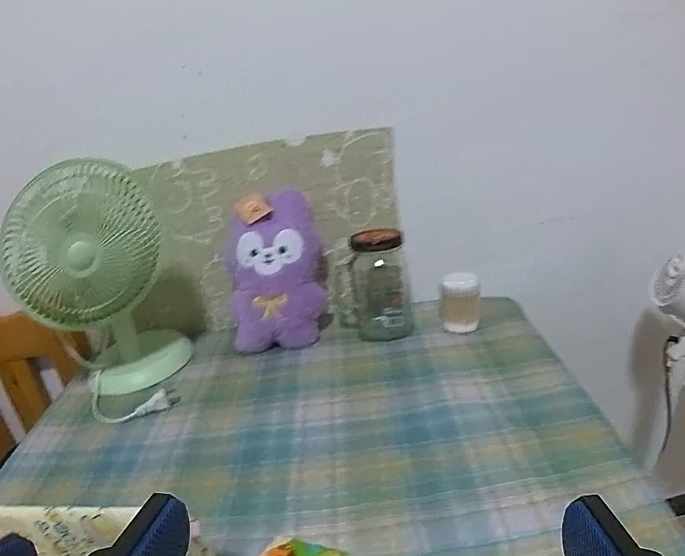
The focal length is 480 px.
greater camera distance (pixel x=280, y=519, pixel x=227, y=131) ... pixel x=227, y=131
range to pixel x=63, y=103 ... 65.0 cm
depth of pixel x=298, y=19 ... 63.0 cm
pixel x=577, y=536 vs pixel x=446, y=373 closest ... pixel x=577, y=536
